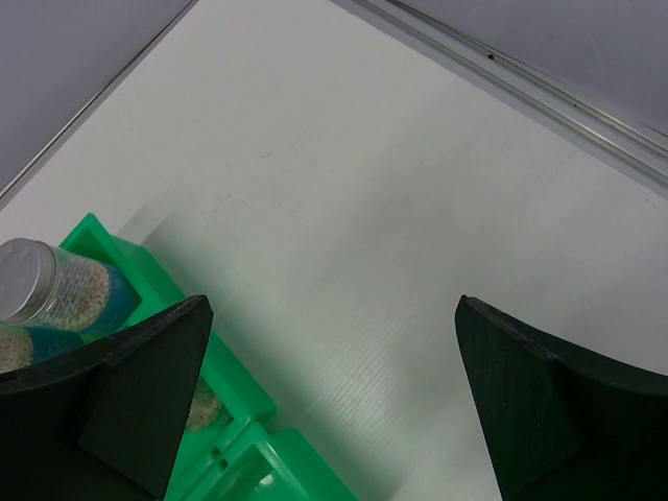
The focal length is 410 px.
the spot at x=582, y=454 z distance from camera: 7.0 centimetres
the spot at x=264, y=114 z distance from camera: 44.1 centimetres
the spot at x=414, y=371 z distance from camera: 32.7 centimetres
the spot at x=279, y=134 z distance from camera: 42.8 centimetres
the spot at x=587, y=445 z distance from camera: 6.9 centimetres
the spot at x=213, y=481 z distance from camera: 26.8 centimetres
